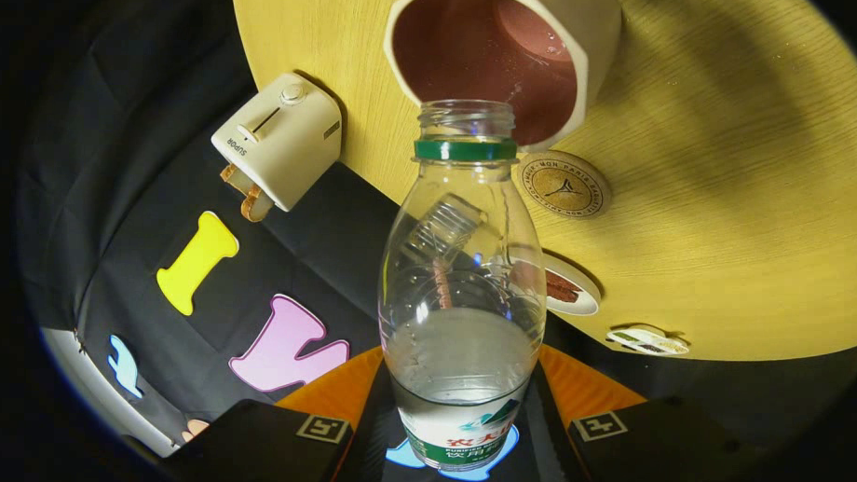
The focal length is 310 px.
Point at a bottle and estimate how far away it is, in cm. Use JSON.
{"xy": [462, 289], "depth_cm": 8.8}
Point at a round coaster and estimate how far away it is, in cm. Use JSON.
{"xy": [565, 185], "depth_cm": 28.9}
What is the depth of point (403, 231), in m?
0.093
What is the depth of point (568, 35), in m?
0.079
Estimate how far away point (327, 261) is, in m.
0.623
